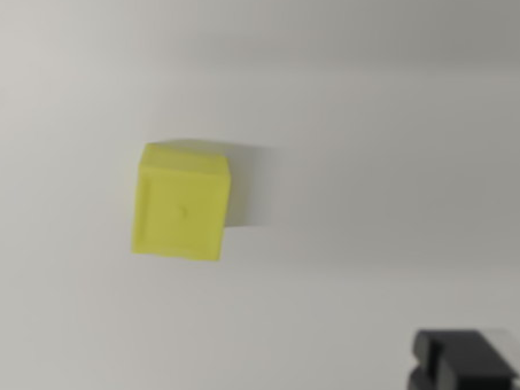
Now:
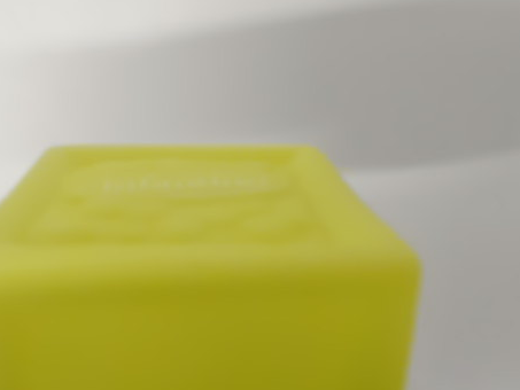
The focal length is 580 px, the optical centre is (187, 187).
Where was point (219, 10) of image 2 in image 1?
[209, 112]
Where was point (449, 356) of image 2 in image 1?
[324, 333]
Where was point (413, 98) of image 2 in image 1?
[316, 176]
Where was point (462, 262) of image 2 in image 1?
[336, 276]
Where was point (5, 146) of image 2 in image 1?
[70, 172]
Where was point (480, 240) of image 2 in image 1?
[348, 264]
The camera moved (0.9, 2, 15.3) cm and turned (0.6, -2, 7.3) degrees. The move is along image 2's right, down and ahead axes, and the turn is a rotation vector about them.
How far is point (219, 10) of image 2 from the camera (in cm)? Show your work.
Match in image 1: (209, 112)
Lens distortion: small
Corrected for the turn = (209, 112) rotated by (-0.6, 2, -7.3) degrees = (220, 115)
Parallax in y = 115 - 10 = 105 px
Pixels from centre = 115 - 187 = -72 px
Depth = (focal length × move down - pixels from centre × move ahead) / parallax = (580 × 2 - (-72) × 15.3) / 105 = (1160 - (-1101.6)) / 105 = 2261.6 / 105 = 21.5 cm
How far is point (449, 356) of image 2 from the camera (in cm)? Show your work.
Match in image 1: (324, 333)
Lens distortion: small
Corrected for the turn = (324, 333) rotated by (-0.6, 2, -7.3) degrees = (364, 321)
Parallax in x = 364 - 449 = -85 px
Pixels from centre = 364 - 187 = 177 px
Depth = (focal length × move right - pixels from centre × move ahead) / parallax = (580 × 0.9 - 177 × 15.3) / (-85) = (522 - 2708.1) / (-85) = -2186.1 / (-85) = 25.7 cm
